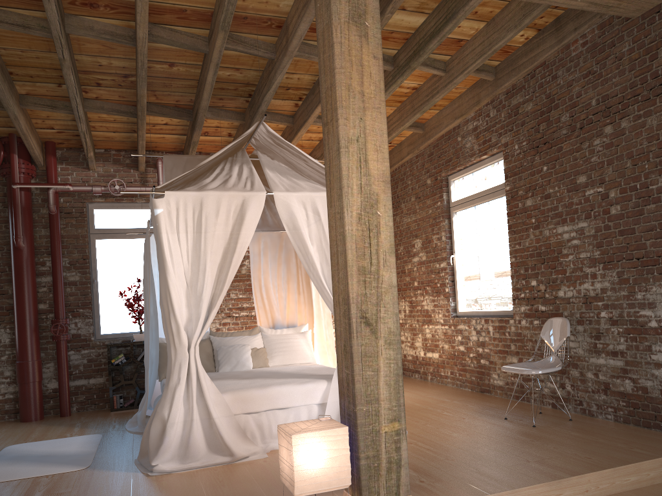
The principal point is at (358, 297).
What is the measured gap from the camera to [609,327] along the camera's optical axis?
4.80 metres

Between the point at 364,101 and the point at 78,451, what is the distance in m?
3.96

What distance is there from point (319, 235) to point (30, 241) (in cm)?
418

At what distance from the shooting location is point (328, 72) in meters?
3.16

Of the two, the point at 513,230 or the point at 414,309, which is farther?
the point at 414,309

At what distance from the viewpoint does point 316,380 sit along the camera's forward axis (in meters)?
5.00

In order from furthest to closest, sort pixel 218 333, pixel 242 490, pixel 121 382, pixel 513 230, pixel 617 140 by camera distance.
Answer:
1. pixel 121 382
2. pixel 218 333
3. pixel 513 230
4. pixel 617 140
5. pixel 242 490

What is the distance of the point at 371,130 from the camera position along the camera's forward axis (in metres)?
3.12

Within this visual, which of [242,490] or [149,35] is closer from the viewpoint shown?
[242,490]

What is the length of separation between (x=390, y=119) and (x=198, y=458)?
4.67 m

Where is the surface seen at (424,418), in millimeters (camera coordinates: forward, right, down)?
(5476, 629, 1162)

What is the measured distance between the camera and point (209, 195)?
4.43m

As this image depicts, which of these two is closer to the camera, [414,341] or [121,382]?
[121,382]

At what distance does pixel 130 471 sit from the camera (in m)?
4.26

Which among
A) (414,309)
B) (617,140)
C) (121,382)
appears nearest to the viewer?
(617,140)

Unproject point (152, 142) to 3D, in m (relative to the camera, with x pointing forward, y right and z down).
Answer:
(7.33, -2.66, -1.99)

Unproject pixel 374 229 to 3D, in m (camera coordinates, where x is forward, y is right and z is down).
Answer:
(3.11, 0.08, -0.37)

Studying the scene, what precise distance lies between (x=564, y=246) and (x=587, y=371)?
115cm

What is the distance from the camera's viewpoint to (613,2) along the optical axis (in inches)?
157

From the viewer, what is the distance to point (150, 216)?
210 inches

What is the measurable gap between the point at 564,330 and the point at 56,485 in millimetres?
4221

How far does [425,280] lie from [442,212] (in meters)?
1.02

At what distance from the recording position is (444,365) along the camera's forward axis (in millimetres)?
7450
